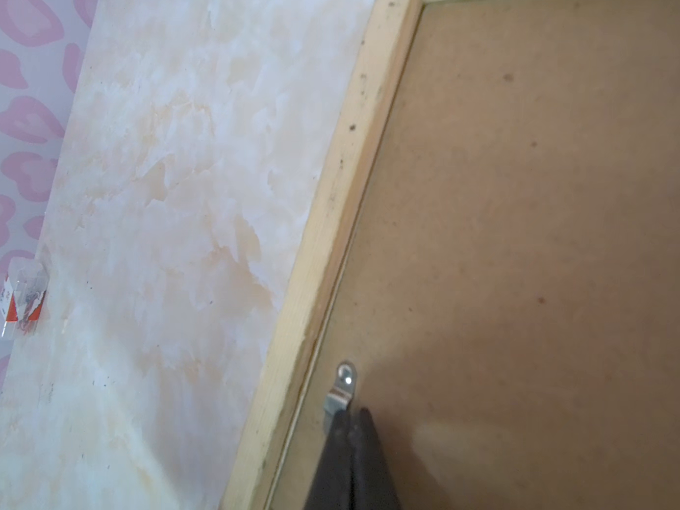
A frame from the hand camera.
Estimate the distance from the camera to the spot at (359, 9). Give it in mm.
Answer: The spot at (359, 9) sits about 133 millimeters away.
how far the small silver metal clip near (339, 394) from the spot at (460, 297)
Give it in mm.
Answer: ~49 millimeters
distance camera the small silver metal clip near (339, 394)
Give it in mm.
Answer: Somewhere near 107 millimeters.
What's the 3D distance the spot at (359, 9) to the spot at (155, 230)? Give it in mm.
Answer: 177 millimeters
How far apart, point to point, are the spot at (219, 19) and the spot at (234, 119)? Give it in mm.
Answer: It comes to 73 millimeters.
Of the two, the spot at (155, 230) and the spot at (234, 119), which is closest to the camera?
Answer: the spot at (234, 119)
